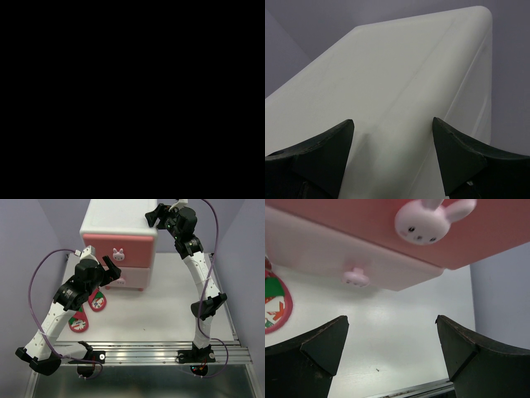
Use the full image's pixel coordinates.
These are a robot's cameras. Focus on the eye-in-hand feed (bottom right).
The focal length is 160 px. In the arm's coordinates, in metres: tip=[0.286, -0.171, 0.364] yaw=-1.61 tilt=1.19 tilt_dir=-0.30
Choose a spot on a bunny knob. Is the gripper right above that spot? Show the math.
Bunny knob: pixel (424, 224)
Going straight down, the gripper lands at: (327, 331)
Offset right in the image ≈ 0.014 m
Offset up in the image ≈ 0.084 m
Image right, in the arm's axes = (cos(yaw), sin(yaw)) = (cos(-1.61), sin(-1.61)) = (-0.039, -0.999)
Image up, in the arm's axes = (-sin(yaw), cos(yaw)) = (0.999, -0.039)
Move = offset right · image right + offset up · image up = 0.014 · (-0.039, -0.999) + 0.084 · (0.999, -0.039) = (0.083, -0.017) m
Target = tip + move = (0.286, -0.171) + (0.083, -0.017) = (0.369, -0.188) m
Distance to move = √(0.083² + (-0.017)²) = 0.085 m
Lined up (within 0.02 m)? 0.085 ≥ 0.02, so no
